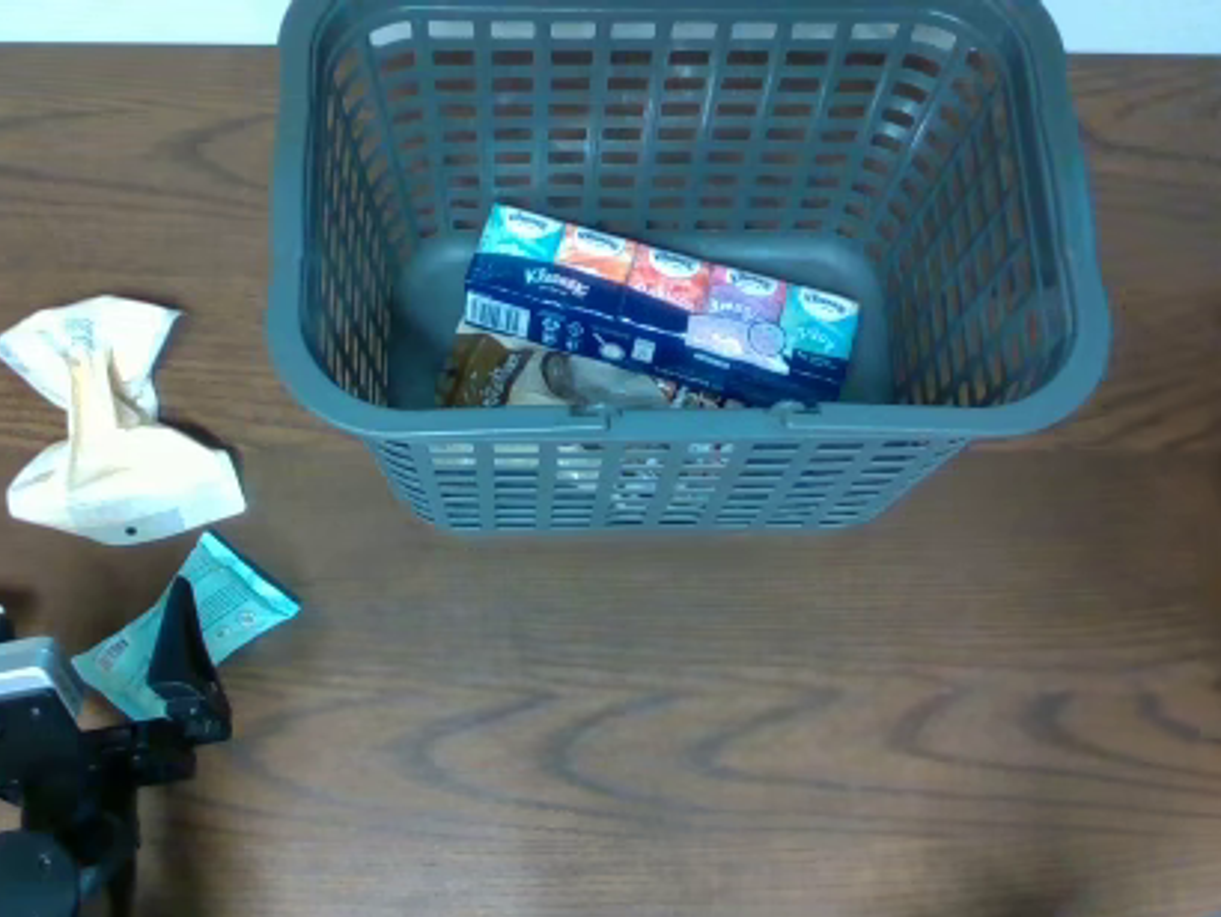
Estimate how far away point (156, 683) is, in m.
0.685
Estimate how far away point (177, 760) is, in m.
0.702
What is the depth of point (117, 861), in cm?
67.0
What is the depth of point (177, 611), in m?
0.726
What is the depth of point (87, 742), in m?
0.677
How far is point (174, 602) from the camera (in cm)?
72.7
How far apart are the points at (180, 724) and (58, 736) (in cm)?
6.1
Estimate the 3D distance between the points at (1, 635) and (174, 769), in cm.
12.5
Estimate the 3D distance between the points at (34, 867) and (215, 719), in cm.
14.4
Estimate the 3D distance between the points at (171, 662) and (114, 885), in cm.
11.2
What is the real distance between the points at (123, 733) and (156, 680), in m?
0.031
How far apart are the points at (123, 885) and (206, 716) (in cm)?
9.3
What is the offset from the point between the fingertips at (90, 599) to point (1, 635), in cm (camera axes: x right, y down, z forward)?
-4.6, 1.9, -0.8
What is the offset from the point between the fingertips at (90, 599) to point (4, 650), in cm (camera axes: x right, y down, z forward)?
-4.7, 2.8, -0.1
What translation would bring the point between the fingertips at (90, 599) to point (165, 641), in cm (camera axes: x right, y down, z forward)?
5.3, 2.0, -4.3
